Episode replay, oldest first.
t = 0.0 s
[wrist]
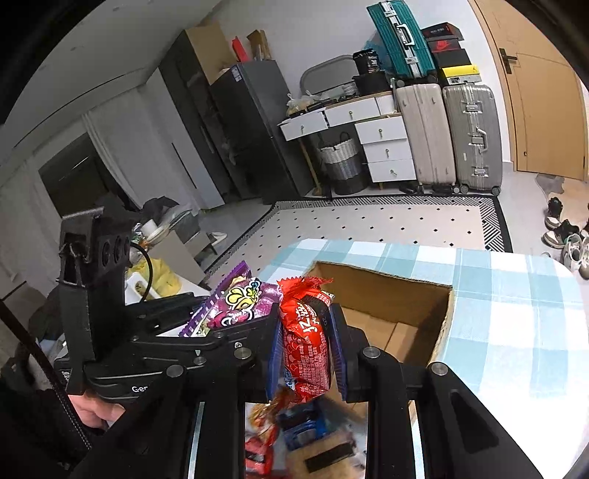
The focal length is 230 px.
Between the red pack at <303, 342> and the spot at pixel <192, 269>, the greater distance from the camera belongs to the spot at pixel <192, 269>.
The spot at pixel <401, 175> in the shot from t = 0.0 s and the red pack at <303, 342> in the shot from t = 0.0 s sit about 7 feet from each other.
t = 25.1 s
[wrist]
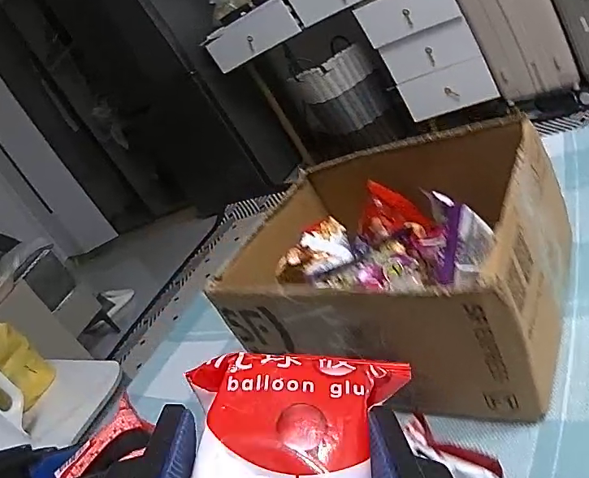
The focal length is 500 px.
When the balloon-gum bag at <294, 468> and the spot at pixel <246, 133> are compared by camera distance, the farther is the spot at pixel <246, 133>.
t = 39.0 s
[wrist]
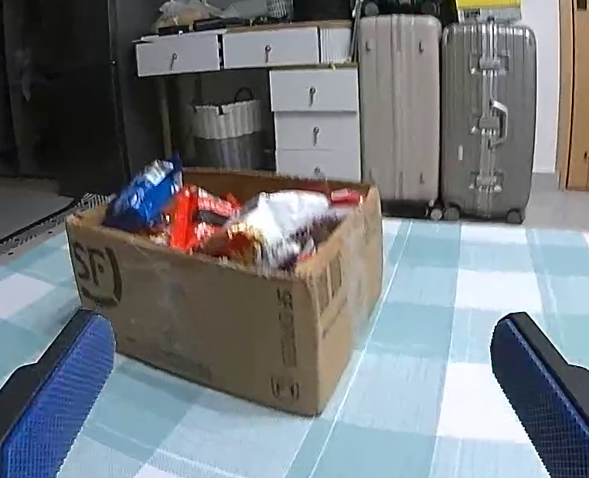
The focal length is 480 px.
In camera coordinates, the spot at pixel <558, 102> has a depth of 7 feet.
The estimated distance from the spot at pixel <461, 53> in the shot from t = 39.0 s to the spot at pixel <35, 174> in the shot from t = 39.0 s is 8 feet.
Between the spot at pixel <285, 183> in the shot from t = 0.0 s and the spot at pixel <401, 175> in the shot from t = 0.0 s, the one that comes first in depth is the spot at pixel <401, 175> in the shot from t = 0.0 s.
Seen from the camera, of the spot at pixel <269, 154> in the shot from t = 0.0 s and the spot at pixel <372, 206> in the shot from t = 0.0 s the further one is the spot at pixel <269, 154> in the shot from t = 0.0 s.
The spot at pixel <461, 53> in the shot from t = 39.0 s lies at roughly 6 feet from the camera.
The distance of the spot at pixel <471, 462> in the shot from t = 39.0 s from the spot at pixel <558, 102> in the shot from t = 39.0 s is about 8 feet.
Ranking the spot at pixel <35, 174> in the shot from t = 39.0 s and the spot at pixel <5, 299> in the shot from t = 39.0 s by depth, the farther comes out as the spot at pixel <35, 174> in the shot from t = 39.0 s.
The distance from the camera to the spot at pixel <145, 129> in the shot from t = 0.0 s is 8 feet.
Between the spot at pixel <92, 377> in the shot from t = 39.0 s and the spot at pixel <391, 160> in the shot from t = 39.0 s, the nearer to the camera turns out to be the spot at pixel <92, 377> in the shot from t = 39.0 s.
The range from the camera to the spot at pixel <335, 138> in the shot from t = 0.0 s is 6 feet.
